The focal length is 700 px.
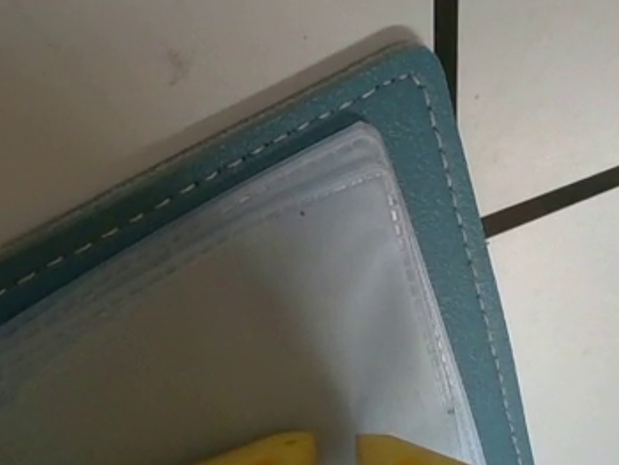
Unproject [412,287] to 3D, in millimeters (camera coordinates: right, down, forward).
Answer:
(14, 7, 95)

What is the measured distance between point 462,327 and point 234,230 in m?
0.042

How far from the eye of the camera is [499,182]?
0.334 ft

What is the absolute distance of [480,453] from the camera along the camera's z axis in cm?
11.8

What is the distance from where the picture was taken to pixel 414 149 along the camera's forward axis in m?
0.089

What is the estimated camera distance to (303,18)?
76 millimetres

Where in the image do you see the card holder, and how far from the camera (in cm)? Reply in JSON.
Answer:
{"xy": [457, 248], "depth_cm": 9.8}

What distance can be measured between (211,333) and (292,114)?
1.08 inches

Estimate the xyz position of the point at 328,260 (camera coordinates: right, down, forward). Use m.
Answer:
(0.002, 0.003, 0.086)

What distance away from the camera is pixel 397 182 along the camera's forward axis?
0.089 m

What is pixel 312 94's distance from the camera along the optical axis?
80 millimetres

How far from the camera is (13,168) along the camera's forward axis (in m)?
0.067

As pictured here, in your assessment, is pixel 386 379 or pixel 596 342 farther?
pixel 596 342

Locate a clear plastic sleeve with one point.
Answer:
(204, 331)

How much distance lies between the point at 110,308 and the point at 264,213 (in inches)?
0.79

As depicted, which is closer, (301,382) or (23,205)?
(23,205)

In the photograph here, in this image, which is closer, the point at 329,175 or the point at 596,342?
the point at 329,175

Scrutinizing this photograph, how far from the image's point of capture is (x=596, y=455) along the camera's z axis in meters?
0.146

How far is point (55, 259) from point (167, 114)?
1.9cm
